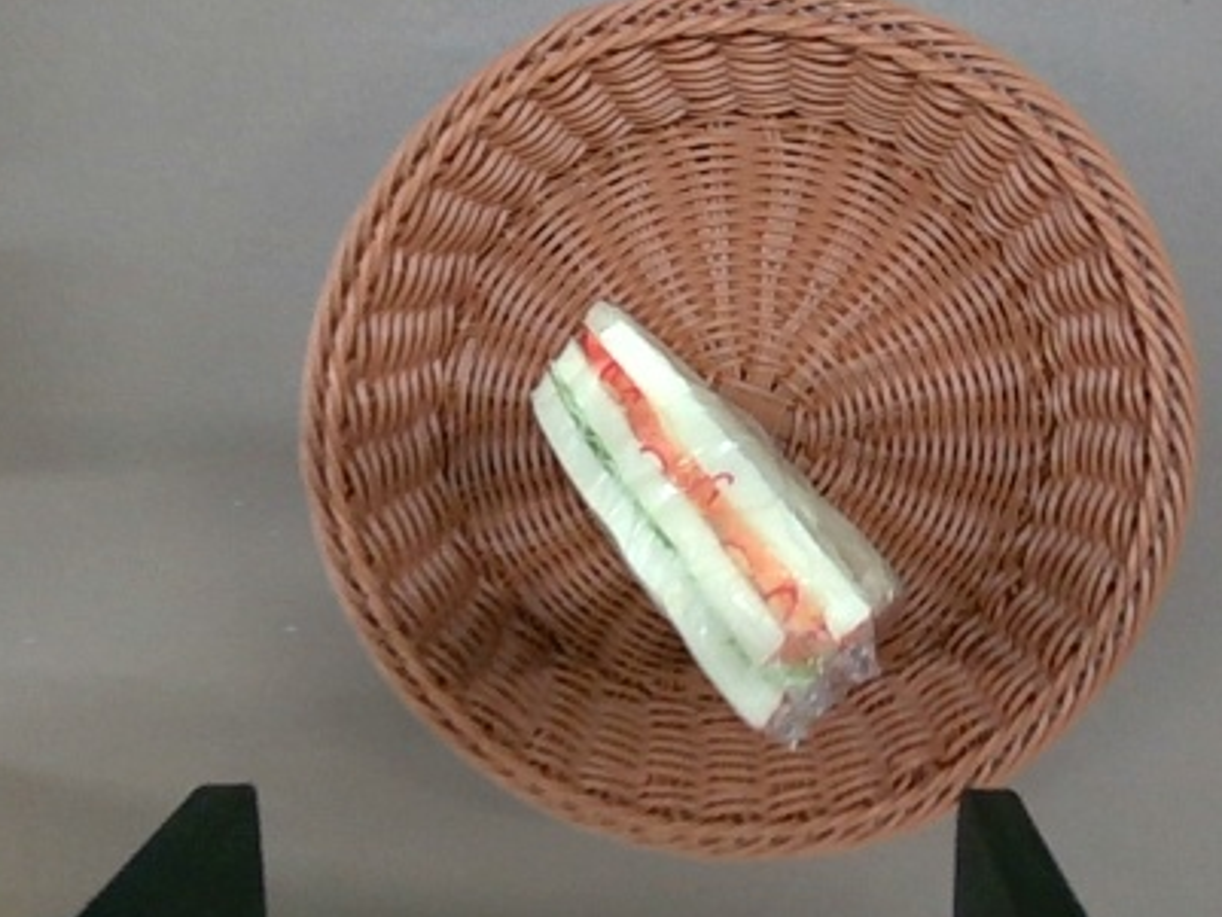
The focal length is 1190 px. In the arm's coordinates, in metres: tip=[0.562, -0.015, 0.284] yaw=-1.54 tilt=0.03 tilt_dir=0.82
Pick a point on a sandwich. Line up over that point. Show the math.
Sandwich: pixel (705, 519)
Spot straight below the gripper: (675, 509)
Error right in the picture ≈ 0.010 m
Error up in the picture ≈ -0.002 m
Picture right, in the arm's axes = (cos(yaw), sin(yaw)) = (cos(-1.54), sin(-1.54)) = (0.031, -1.000)
Picture up, in the arm's axes = (-sin(yaw), cos(yaw)) = (1.000, 0.031)
Move = error right * picture right + error up * picture up = 0.010 * (0.031, -1.000) + (-0.002) * (1.000, 0.031) = (-0.002, -0.010) m
New position = tip + move = (0.562, -0.015) + (-0.002, -0.010) = (0.560, -0.025) m
Distance to move = sqrt((-0.002)^2 + (-0.010)^2) = 0.010 m
Lined up already (within 0.02 m)? 0.010 < 0.02, so yes
